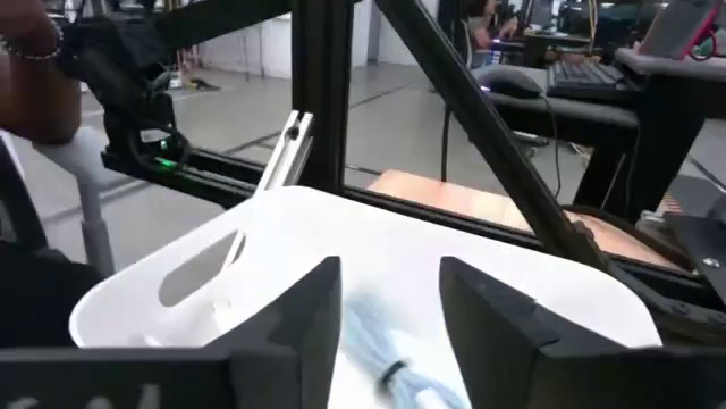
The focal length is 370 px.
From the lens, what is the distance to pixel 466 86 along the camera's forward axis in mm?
234

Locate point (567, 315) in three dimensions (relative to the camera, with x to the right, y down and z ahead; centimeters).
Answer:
(9.3, 4.9, 16.2)

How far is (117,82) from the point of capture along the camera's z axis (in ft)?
1.162

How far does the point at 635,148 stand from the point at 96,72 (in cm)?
72.8

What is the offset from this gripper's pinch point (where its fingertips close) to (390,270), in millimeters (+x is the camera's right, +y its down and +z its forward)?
(6, 18, 92)

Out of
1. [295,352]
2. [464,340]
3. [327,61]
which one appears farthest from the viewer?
[327,61]

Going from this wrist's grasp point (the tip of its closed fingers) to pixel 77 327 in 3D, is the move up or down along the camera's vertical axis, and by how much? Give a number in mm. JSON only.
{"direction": "down", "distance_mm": 21}

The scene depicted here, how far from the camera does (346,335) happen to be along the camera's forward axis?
204mm

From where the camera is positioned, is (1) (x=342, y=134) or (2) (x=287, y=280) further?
(1) (x=342, y=134)

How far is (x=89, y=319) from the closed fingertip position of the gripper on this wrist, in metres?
0.105

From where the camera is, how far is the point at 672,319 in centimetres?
23.6

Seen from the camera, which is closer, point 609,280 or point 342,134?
point 609,280

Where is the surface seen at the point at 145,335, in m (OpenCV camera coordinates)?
(-0.084, 0.051, 0.141)

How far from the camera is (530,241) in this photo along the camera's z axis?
11.17 inches

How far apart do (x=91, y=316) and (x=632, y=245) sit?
39.5 centimetres

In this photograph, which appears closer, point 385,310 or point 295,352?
point 295,352

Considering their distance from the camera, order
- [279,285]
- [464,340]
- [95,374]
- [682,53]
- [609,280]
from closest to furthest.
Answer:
[95,374], [464,340], [609,280], [279,285], [682,53]

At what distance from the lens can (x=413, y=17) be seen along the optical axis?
22.6 cm

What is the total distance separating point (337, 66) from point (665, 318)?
281mm

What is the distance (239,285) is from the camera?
0.188 meters

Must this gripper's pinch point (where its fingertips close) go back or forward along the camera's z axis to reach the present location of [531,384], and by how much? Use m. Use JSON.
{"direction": "back", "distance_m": 0.047}

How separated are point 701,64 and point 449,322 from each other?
0.673 meters

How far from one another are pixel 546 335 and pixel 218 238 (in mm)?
160

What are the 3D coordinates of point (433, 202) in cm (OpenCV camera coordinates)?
(7.9, -0.3, 38.9)

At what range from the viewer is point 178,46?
36.9cm

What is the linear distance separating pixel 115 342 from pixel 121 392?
11.9cm

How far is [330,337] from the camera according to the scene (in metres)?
0.080
